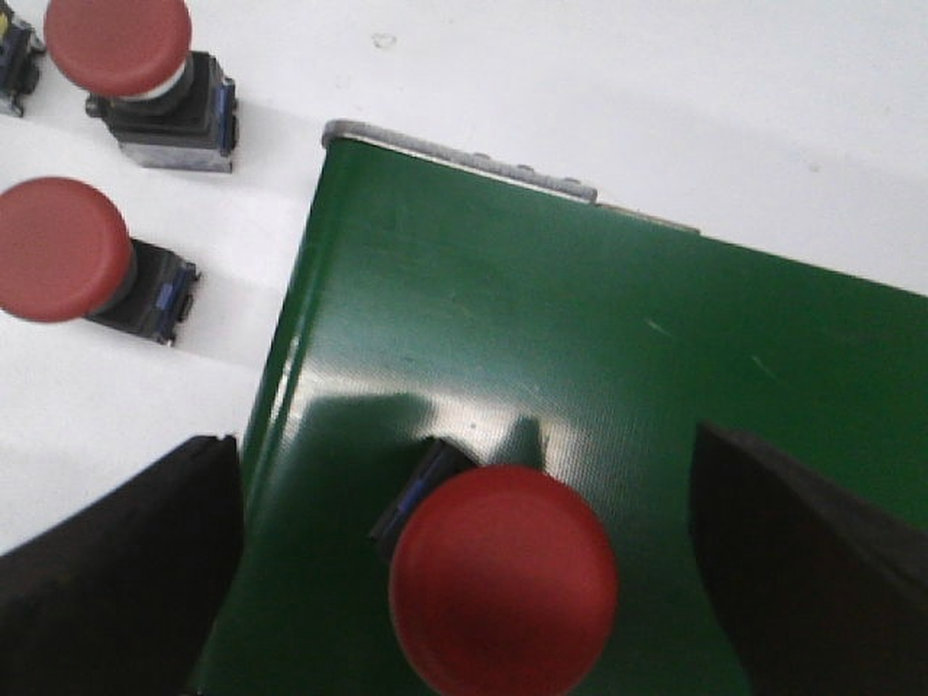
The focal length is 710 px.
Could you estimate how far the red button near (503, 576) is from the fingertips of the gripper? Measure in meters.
0.013
